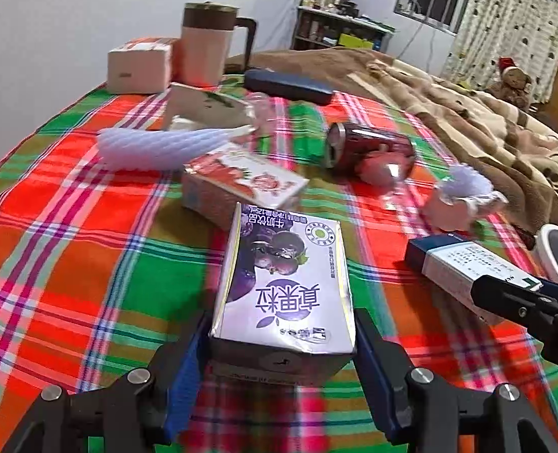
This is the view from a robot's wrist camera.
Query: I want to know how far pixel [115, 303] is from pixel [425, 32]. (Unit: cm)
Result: roughly 287 cm
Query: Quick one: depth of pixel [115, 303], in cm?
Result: Maybe 15 cm.
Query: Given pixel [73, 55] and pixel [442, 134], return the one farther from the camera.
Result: Farther: pixel [73, 55]
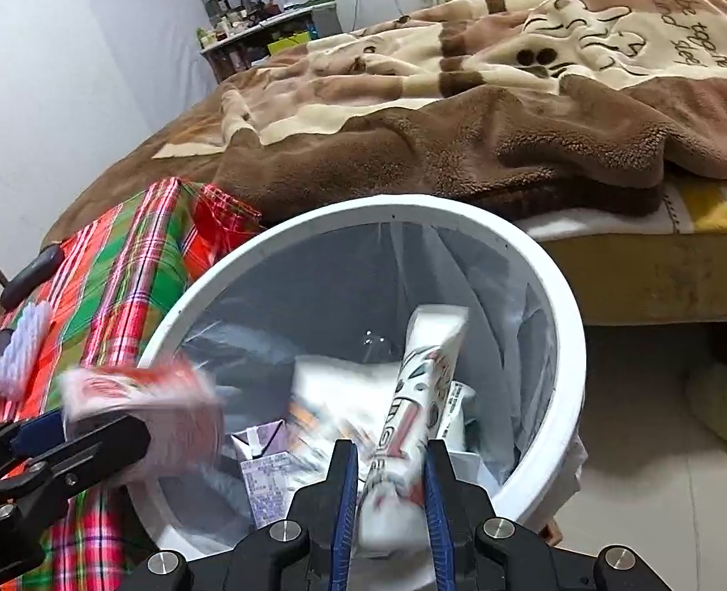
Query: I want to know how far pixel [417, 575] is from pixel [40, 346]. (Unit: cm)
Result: roughly 40 cm
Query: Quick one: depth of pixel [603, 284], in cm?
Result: Maybe 42 cm.
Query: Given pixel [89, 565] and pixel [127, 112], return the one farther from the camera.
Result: Farther: pixel [127, 112]
